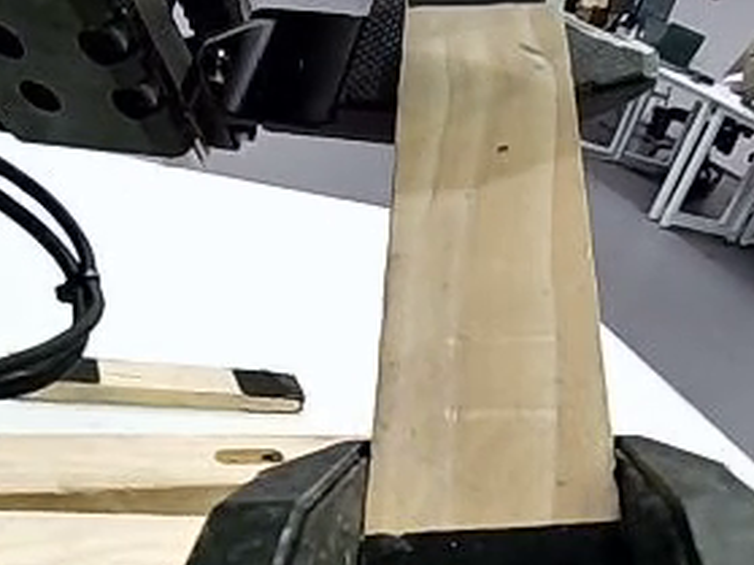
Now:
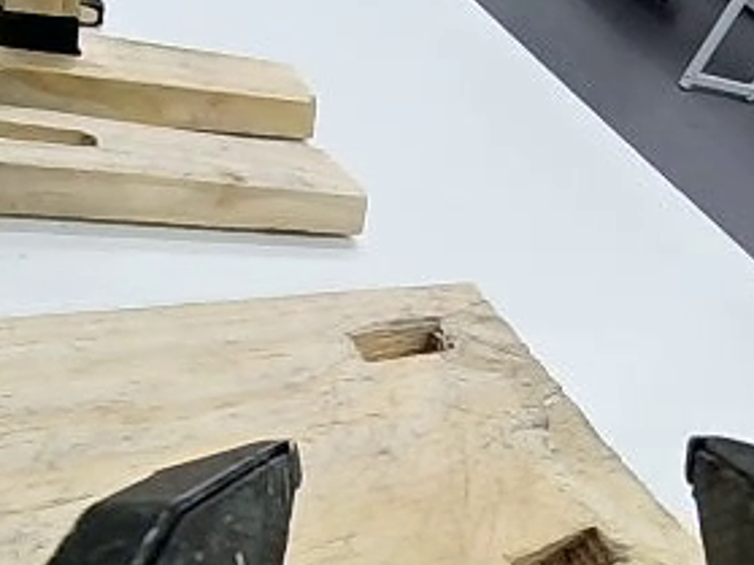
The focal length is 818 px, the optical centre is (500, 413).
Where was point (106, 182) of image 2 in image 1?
out of view
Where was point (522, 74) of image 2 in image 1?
[654, 406]
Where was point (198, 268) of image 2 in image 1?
out of view
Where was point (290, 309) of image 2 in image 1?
out of view
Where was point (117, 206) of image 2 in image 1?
out of view
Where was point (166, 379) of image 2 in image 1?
out of view
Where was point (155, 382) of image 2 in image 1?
out of view
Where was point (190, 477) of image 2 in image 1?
on the gripper
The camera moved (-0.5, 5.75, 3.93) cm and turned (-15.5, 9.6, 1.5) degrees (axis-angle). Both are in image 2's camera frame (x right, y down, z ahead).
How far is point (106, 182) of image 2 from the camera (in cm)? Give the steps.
Match in image 1: out of view, so can't triangulate
Depth by eye ≈ 26.3 cm
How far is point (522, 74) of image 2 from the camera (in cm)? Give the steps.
Match in image 1: (654, 406)
Lens distortion: small
Corrected for the turn = (654, 406) rotated by (15.5, -9.6, -1.5) degrees = (514, 178)
Parallax in y = 178 - 74 = 104 px
Pixels from centre = 178 - 413 = -235 px
Depth = (focal length · move down - pixels from centre · move ahead) / parallax = (818 · 5.75 - (-235) · 3.93) / 104 = (4703.5 - (-923.55)) / 104 = 5627.05 / 104 = 54.1 cm
